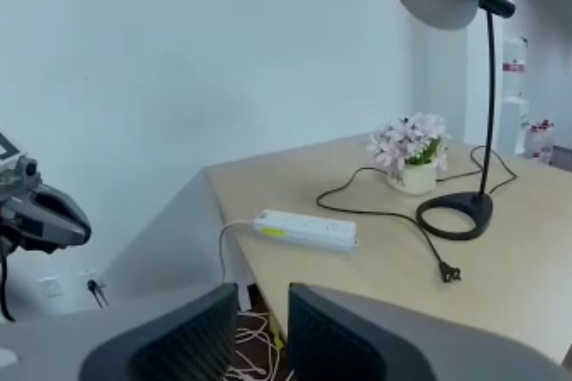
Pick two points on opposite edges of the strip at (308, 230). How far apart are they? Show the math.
Real size ≈ 20.2 cm
Opposite edges: (253, 221), (356, 238)
Size in pixels = √((356 − 253)² + (238 − 221)²) = 104 px
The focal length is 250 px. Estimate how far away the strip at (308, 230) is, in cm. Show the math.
Distance = focal length × real size ÷ size in pixels = 250 × 20.2 ÷ 104 = 48.6 cm
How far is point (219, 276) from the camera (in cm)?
109.7
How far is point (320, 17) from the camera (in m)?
0.946
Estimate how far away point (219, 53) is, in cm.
87.3
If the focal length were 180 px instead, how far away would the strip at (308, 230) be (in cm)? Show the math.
Distance = focal length × real size ÷ size in pixels = 180 × 20.2 ÷ 104 = 35.0 cm
